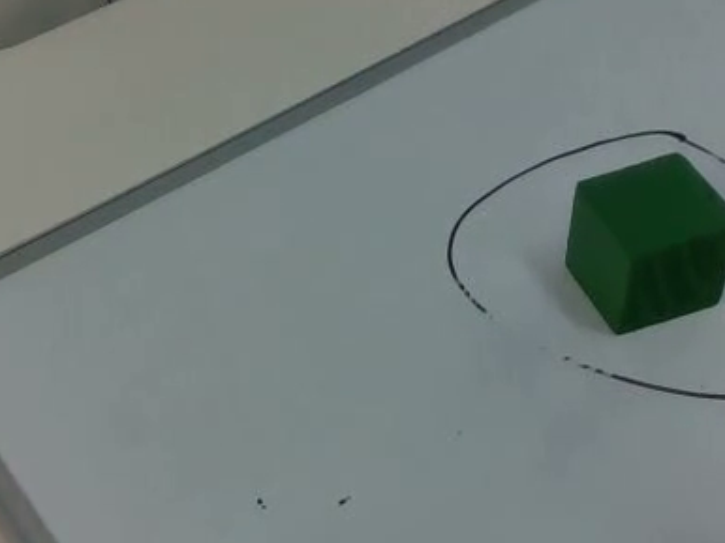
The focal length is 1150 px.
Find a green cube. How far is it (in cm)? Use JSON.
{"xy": [654, 247], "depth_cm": 46.3}
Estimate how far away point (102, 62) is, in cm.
68.4
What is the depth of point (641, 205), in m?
0.478
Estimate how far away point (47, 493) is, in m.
0.478
